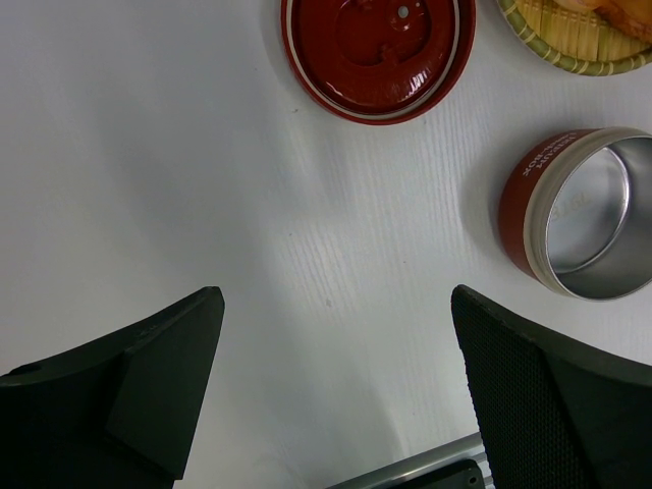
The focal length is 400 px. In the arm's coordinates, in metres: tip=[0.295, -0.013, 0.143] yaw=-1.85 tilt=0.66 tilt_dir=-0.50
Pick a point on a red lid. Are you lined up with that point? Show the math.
Red lid: pixel (379, 61)
Going straight down, the gripper lands at: (305, 230)
Gap right in the picture ≈ 0.048 m
Gap up in the picture ≈ 0.107 m
Picture right, in the arm's axes = (cos(yaw), sin(yaw)) = (cos(-1.85), sin(-1.85)) = (-0.276, -0.961)
Picture up, in the arm's axes = (-sin(yaw), cos(yaw)) = (0.961, -0.276)
Move = gap right × picture right + gap up × picture up = 0.048 × (-0.276, -0.961) + 0.107 × (0.961, -0.276) = (0.090, -0.076) m
New position = tip + move = (0.295, -0.013) + (0.090, -0.076) = (0.385, -0.089) m
Distance to move = √(0.090² + (-0.076)²) = 0.118 m
Lined up (within 0.02 m)? 0.118 ≥ 0.02, so no
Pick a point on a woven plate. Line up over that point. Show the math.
Woven plate: pixel (576, 41)
Going straight down, the gripper lands at: (305, 230)
Gap right in the picture ≈ 0.177 m
Gap up in the picture ≈ 0.120 m
Picture right, in the arm's axes = (cos(yaw), sin(yaw)) = (cos(-1.85), sin(-1.85)) = (-0.276, -0.961)
Picture up, in the arm's axes = (-sin(yaw), cos(yaw)) = (0.961, -0.276)
Move = gap right × picture right + gap up × picture up = 0.177 × (-0.276, -0.961) + 0.120 × (0.961, -0.276) = (0.066, -0.203) m
New position = tip + move = (0.295, -0.013) + (0.066, -0.203) = (0.361, -0.216) m
Distance to move = √(0.066² + (-0.203)²) = 0.213 m
Lined up already (within 0.02 m)? 0.213 ≥ 0.02, so no
